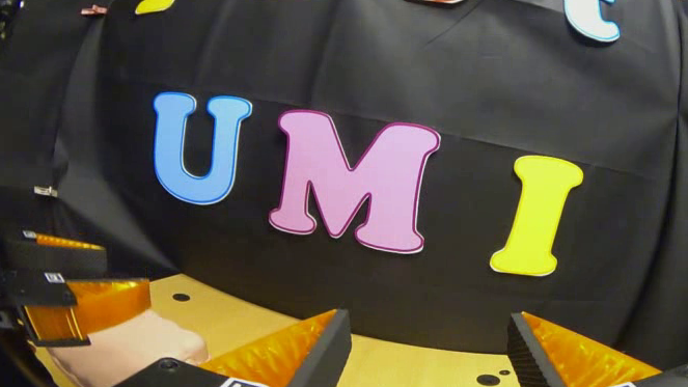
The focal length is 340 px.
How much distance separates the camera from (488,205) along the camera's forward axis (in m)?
0.632

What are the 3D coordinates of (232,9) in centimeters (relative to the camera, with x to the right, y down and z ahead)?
(-33.9, -53.6, 73.6)

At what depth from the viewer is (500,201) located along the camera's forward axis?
0.623 meters

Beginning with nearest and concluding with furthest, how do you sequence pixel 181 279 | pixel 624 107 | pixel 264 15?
1. pixel 624 107
2. pixel 264 15
3. pixel 181 279

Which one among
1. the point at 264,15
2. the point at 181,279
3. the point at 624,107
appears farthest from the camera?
the point at 181,279

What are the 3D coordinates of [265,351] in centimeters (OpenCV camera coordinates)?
(-3.4, 6.8, 11.3)

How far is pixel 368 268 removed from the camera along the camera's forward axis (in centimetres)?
74.5

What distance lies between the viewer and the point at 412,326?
0.754m

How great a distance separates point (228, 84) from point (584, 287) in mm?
1021

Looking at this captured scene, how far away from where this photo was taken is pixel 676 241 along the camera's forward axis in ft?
1.554

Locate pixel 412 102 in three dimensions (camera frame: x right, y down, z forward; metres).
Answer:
(0.137, -0.215, 0.654)

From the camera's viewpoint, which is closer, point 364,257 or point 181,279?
point 364,257

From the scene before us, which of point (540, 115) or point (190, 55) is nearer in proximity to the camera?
point (540, 115)

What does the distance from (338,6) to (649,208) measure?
0.915 m

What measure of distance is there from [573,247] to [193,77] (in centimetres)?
104.9

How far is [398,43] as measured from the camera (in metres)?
0.650

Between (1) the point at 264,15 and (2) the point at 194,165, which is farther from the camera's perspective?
(2) the point at 194,165

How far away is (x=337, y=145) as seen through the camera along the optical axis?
70.9 cm

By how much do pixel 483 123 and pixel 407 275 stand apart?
0.411 metres

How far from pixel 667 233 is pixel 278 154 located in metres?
0.962

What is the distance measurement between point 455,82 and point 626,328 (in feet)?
2.738

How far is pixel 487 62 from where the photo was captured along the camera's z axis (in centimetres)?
60.0

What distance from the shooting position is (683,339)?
1.398 ft
